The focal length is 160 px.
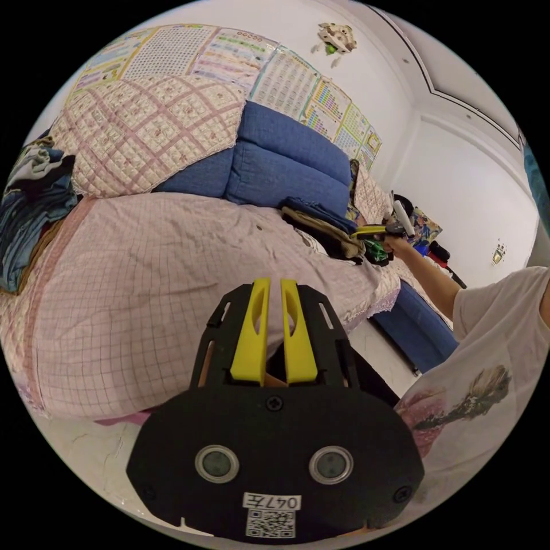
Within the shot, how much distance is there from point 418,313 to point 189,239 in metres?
1.488

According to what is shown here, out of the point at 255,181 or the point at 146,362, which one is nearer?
the point at 146,362

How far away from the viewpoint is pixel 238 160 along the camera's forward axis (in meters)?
0.654

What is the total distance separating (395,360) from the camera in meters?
1.228

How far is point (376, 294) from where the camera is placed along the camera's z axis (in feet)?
2.142

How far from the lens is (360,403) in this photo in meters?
0.045

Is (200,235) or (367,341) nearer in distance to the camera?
(200,235)

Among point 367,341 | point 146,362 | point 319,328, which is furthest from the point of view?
point 367,341

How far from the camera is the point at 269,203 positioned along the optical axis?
2.720ft

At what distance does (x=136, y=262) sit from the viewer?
0.883 feet

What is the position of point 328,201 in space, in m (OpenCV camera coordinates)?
(0.367, -0.573, 1.057)

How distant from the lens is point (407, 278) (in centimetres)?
110.4

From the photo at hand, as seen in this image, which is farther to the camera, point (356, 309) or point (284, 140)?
point (284, 140)

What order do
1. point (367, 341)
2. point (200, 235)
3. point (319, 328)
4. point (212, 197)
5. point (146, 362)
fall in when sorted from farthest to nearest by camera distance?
point (367, 341), point (212, 197), point (200, 235), point (146, 362), point (319, 328)

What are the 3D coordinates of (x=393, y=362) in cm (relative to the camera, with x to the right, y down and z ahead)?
(110.5, 78.3, 118.8)

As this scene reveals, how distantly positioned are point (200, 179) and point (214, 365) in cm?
78.2

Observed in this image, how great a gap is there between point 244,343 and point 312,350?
0.033 metres

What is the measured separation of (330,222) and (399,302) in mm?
955

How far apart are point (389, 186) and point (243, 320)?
3.006m

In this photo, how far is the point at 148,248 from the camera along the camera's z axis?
0.311 meters

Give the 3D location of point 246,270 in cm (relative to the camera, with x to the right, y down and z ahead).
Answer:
(-7.9, -2.7, 39.5)

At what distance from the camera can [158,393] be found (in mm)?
148

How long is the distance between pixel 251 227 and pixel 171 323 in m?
0.460
